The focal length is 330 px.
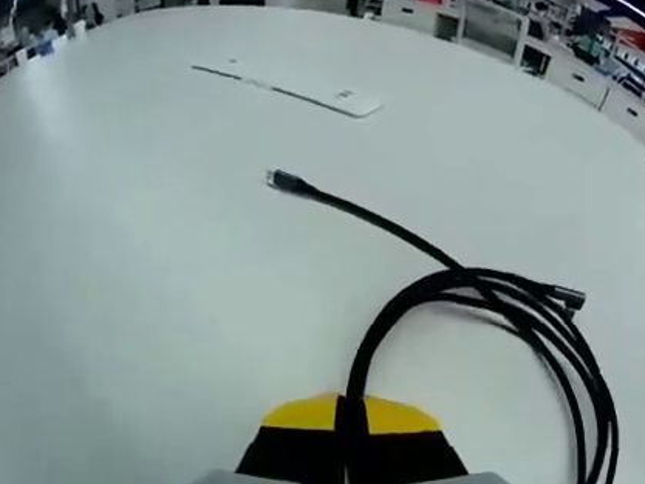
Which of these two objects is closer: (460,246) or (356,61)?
(460,246)

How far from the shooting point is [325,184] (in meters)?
0.228

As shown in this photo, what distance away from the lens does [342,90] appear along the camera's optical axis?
0.348 metres

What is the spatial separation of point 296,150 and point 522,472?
26.2 cm

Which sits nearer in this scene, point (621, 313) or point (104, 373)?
point (104, 373)

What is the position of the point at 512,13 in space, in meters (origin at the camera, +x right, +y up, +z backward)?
(1.044, 1.339, -1.284)

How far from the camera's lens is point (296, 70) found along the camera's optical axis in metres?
0.395

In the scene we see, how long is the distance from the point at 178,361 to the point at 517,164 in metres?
0.325

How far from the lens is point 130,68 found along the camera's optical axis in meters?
0.456

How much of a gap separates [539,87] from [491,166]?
0.495 metres

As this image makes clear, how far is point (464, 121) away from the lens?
33.0 centimetres

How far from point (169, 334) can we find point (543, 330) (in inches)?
7.67

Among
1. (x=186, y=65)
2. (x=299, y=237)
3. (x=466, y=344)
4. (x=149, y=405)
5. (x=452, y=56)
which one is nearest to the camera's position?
(x=149, y=405)

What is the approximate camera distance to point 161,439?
0.109m

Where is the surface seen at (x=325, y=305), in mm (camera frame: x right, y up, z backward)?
(1, -32, -162)

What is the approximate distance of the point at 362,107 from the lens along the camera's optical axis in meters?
0.319

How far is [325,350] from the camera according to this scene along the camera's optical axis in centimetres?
14.5

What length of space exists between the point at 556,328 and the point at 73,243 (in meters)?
0.311

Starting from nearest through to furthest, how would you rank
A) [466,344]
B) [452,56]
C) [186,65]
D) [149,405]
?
[149,405], [466,344], [186,65], [452,56]

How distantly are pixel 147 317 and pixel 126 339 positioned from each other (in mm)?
17

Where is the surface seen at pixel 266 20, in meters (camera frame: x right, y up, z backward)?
(-0.160, 0.589, -0.717)

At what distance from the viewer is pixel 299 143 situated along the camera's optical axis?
0.265 m

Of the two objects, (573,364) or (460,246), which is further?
(460,246)
